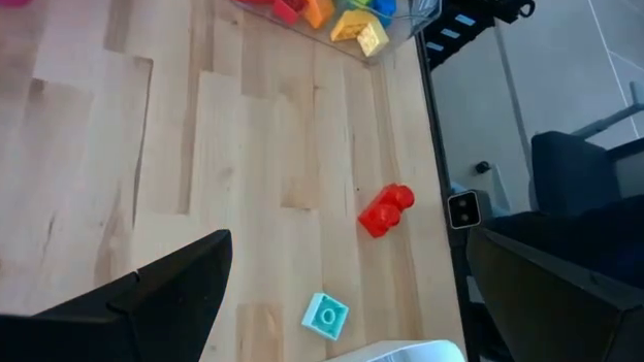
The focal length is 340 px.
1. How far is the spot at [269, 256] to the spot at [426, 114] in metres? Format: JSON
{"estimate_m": 0.312}
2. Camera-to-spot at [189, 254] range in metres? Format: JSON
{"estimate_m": 0.085}
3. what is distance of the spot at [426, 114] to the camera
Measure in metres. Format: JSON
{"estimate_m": 0.489}
